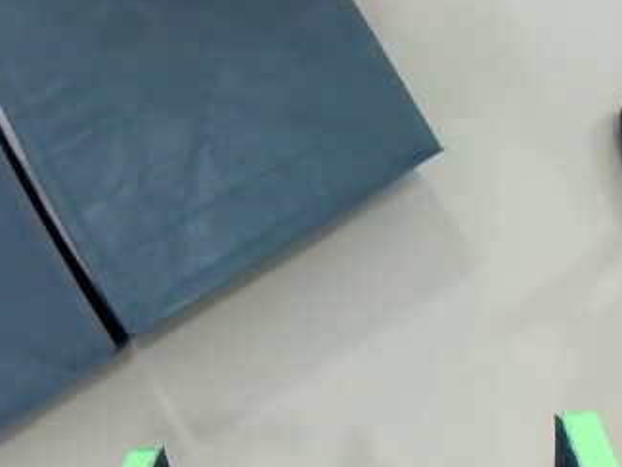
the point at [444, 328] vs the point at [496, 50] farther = the point at [496, 50]
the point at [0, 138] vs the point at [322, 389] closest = the point at [0, 138]
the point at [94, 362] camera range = 36.1 centimeters
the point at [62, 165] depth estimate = 37.0 centimeters
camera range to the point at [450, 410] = 42.5 centimeters
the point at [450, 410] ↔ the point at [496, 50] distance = 27.5 centimeters
